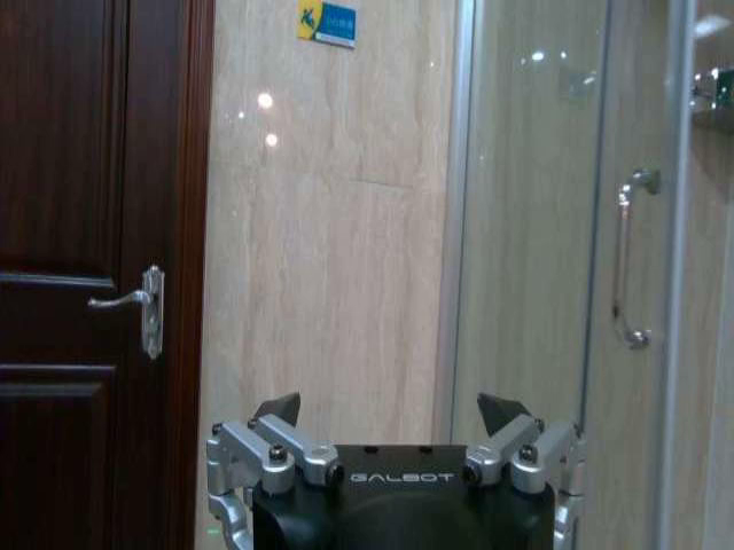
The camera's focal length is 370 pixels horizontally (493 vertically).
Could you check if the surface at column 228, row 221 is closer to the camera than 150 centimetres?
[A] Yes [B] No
[A] Yes

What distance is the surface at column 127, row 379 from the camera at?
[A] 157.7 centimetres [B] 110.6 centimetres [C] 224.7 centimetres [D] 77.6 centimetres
[D] 77.6 centimetres

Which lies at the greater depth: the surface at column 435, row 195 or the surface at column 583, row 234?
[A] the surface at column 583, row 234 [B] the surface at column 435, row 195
[B] the surface at column 435, row 195

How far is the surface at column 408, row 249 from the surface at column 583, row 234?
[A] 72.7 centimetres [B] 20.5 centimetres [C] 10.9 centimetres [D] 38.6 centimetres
[D] 38.6 centimetres

